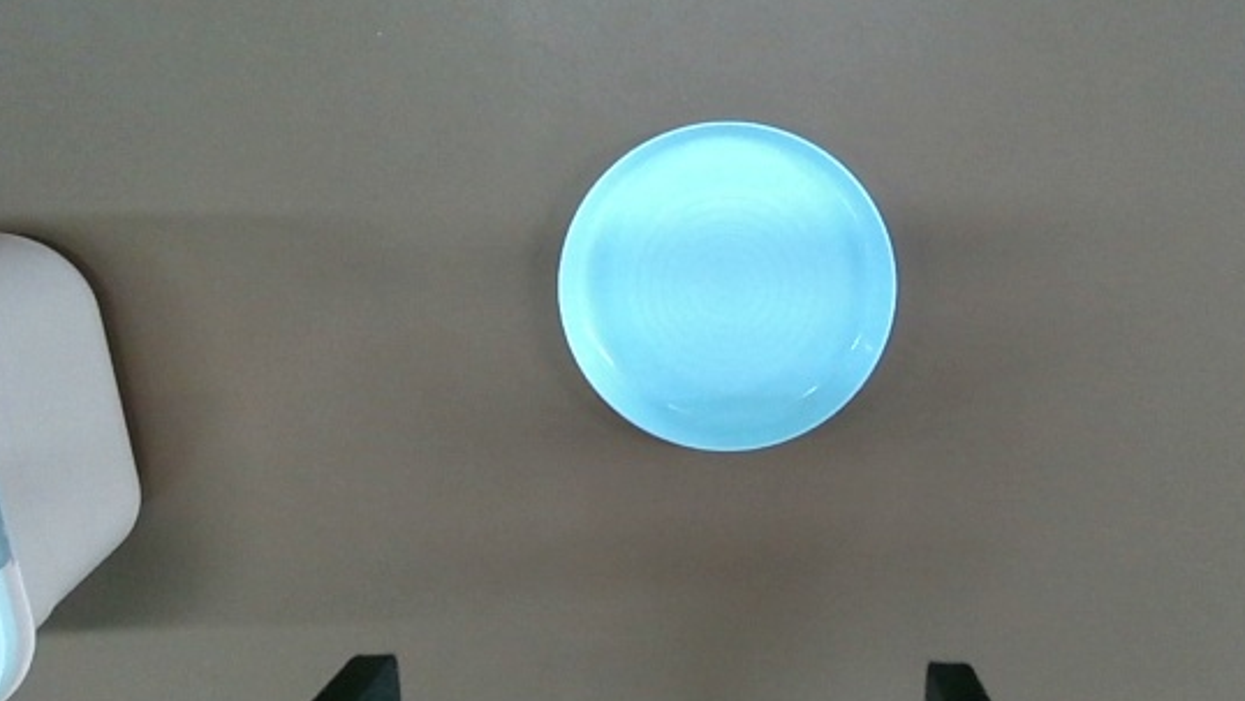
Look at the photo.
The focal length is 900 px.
- Tell me if the light blue plate is wider than 400 millimeters. (Y/N)
- N
